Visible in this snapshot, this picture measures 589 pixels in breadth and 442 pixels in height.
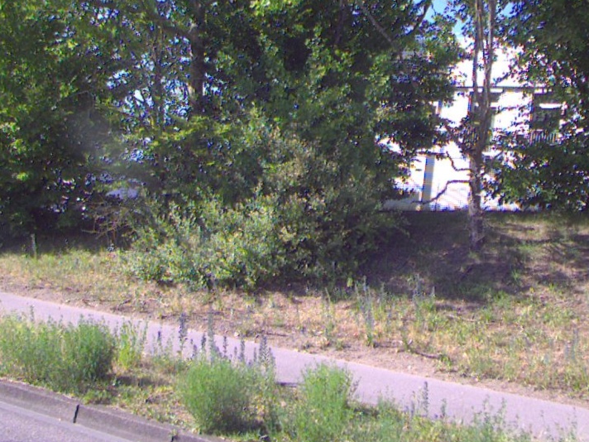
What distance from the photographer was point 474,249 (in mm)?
13109

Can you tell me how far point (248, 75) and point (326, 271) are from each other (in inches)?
211

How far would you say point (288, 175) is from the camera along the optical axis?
42.3 ft

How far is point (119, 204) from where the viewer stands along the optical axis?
16961mm

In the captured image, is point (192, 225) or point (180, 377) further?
point (192, 225)

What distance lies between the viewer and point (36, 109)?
48.5ft

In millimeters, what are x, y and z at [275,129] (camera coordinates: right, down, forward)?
(-335, -1499, 14044)

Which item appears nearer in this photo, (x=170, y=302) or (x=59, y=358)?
(x=59, y=358)

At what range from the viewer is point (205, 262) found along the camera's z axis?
12.7 metres

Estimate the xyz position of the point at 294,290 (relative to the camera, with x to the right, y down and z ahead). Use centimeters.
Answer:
(-1, 103, 1264)

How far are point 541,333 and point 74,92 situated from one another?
979 centimetres

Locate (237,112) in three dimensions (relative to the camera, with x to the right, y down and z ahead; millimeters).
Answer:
(-1056, -1932, 15242)

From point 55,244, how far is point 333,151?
5.82m

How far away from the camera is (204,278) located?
12.9m

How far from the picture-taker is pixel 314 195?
12.5 metres

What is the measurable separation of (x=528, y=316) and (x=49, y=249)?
9.29m

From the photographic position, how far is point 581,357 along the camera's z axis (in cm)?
914

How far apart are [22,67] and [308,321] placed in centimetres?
985

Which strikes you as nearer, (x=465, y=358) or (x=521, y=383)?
(x=521, y=383)

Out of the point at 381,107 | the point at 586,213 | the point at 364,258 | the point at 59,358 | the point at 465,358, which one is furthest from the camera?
the point at 381,107

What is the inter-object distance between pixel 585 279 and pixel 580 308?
0.89 metres

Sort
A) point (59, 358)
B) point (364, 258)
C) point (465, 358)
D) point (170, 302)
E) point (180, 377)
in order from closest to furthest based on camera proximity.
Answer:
point (59, 358) → point (180, 377) → point (465, 358) → point (170, 302) → point (364, 258)

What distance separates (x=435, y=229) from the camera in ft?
47.2
